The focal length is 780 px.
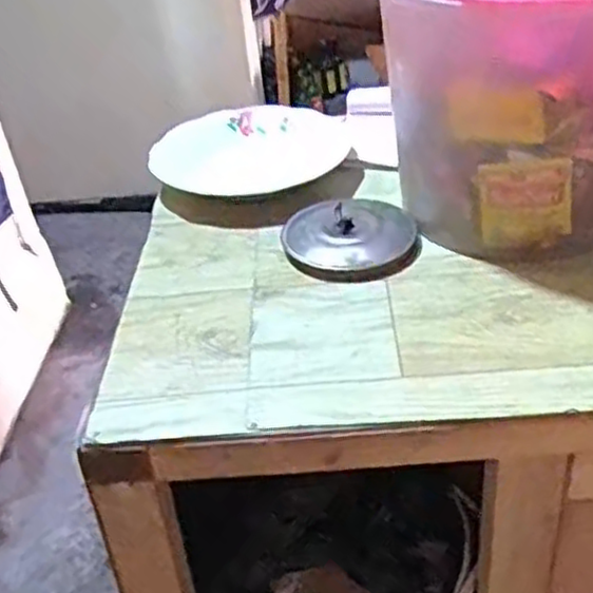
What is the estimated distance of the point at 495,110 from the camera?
0.610m

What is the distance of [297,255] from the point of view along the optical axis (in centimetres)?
69.5

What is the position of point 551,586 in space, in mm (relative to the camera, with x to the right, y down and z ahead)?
(209, 238, 647)

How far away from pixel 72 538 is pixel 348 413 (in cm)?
140.3

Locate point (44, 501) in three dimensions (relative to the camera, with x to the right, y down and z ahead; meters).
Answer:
(-0.546, 0.445, 1.747)

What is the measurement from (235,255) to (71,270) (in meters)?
2.235

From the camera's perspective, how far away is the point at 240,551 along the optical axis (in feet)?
2.131

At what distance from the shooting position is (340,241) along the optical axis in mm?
695

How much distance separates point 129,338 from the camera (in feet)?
2.071

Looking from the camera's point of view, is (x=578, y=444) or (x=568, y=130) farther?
(x=568, y=130)

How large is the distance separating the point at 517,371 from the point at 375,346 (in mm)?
106

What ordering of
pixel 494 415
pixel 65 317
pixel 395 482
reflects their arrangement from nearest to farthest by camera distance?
pixel 494 415 < pixel 395 482 < pixel 65 317

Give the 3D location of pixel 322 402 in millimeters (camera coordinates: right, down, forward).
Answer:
(18, 74, 551)

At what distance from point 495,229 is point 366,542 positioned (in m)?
0.295

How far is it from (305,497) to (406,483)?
0.096 metres

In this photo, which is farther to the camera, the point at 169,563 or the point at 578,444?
the point at 169,563

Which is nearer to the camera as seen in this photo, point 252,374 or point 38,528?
point 252,374

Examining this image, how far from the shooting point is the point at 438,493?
689mm

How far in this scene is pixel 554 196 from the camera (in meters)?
0.627

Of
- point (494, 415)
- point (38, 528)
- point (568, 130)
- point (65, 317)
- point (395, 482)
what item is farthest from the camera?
point (65, 317)

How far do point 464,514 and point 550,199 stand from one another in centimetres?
28.5

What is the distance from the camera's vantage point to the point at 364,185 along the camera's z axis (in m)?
0.815

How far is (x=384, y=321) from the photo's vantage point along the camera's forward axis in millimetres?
617
